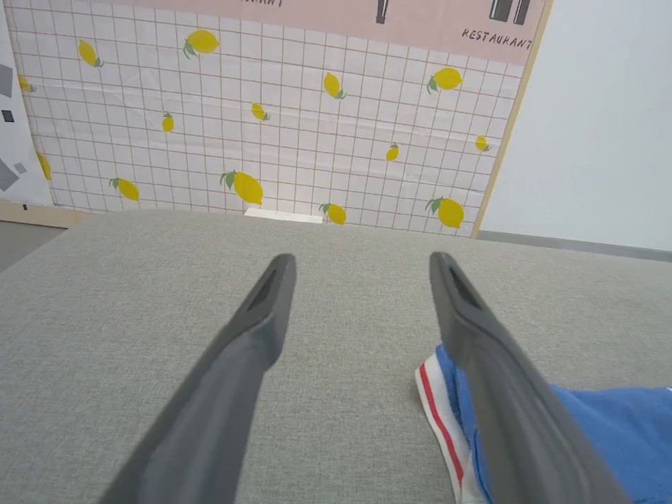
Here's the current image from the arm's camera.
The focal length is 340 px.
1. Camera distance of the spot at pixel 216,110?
85.5 cm
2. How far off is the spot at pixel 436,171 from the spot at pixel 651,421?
79.2 cm
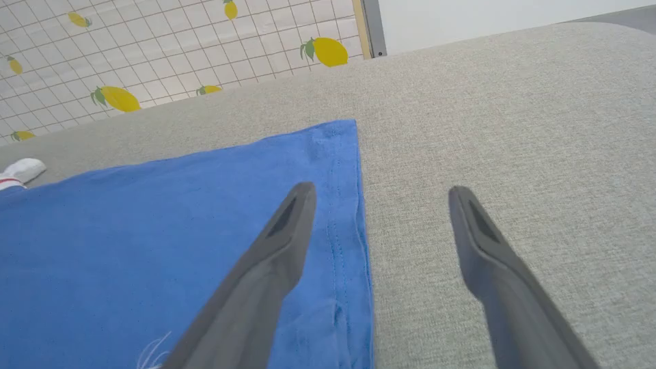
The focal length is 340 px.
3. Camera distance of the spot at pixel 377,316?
15.9 cm
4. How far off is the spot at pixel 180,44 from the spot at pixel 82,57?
25.6 cm
